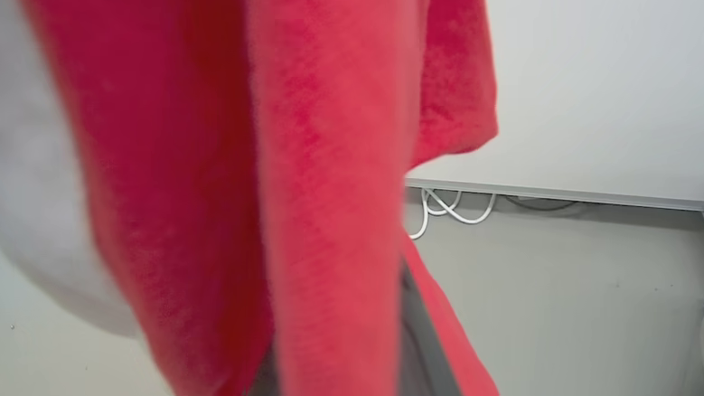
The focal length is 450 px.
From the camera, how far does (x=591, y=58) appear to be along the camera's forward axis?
1.899ft

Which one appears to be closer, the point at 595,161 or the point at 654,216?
the point at 595,161

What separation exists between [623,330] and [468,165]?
33.6cm

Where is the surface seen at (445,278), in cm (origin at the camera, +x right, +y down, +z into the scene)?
(15.2, 13.1, 72.2)

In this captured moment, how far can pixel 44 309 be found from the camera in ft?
2.626

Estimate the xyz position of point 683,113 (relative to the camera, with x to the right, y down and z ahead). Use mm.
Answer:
(452, -115, 585)

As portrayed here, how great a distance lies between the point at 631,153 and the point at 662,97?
0.314 feet

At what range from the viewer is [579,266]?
70.0cm

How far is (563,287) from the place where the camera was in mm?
677

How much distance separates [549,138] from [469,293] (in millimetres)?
270

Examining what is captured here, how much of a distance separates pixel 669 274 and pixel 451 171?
371 mm

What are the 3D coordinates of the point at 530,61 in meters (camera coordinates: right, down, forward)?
(0.248, -0.190, 0.608)

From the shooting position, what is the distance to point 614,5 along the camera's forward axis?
0.531 meters

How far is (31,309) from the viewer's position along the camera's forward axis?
81.2 cm

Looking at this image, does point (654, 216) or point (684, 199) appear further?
point (654, 216)

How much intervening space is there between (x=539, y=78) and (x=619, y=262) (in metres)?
0.326

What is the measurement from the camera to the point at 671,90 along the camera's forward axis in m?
0.572

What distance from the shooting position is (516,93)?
25.34 inches

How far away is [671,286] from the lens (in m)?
0.647

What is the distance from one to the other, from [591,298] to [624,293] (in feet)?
0.161
